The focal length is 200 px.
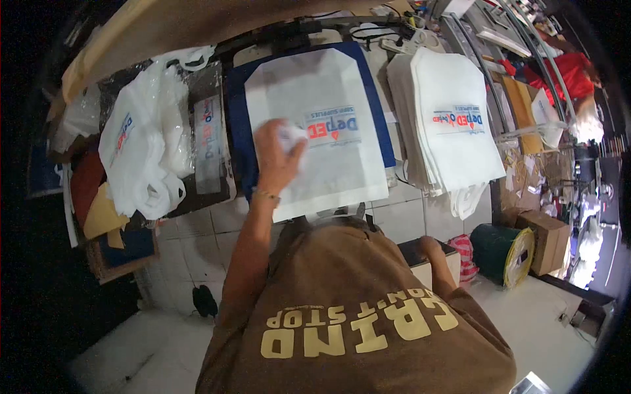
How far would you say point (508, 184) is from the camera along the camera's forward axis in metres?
1.36

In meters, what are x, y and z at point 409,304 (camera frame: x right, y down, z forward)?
(0.109, 0.141, 0.223)

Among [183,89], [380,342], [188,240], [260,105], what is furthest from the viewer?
[188,240]

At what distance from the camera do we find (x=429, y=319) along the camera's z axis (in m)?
0.19

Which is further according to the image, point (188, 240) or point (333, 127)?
point (188, 240)

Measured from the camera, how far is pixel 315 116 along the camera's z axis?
451mm

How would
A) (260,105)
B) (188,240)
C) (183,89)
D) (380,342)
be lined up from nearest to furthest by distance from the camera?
(380,342) < (260,105) < (183,89) < (188,240)

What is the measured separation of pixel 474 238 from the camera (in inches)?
48.65

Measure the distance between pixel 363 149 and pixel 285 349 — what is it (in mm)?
425

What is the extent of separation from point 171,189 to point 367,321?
0.63 m

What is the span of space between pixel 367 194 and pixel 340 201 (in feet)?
0.22

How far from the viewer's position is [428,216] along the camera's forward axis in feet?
4.49

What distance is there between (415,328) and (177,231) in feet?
5.36

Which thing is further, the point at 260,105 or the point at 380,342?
the point at 260,105

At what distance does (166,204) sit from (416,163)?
729 mm

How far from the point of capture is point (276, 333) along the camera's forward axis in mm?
202

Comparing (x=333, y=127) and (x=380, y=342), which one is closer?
(x=380, y=342)

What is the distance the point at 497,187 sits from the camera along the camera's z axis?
130.6 centimetres

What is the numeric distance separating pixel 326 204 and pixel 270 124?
223 millimetres

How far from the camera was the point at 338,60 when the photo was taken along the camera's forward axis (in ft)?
1.44

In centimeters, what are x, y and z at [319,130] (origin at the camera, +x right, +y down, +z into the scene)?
(-1.6, -15.7, 45.7)

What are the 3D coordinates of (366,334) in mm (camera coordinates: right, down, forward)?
(45, 157, 190)

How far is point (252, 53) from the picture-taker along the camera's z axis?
54.8 centimetres
